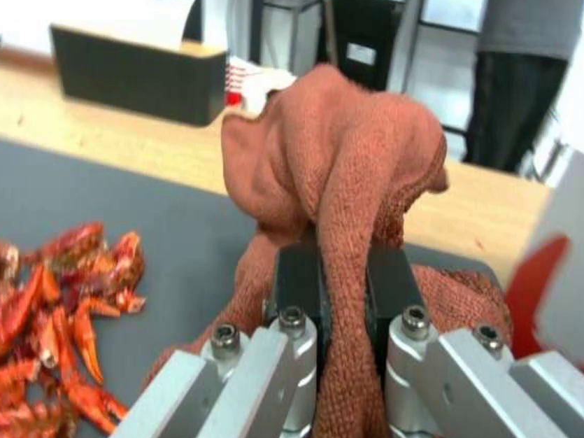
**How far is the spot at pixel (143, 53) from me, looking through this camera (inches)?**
Around 19.6in.

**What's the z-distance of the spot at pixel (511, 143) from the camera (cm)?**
112.0cm from the camera.

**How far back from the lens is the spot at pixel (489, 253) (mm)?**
Looks like 381mm.

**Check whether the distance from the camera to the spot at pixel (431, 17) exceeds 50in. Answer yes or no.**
Yes.

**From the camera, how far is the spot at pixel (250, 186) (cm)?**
I'd say 16.8cm.

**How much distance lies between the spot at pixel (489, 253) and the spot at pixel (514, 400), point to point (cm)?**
I get 37.2cm.

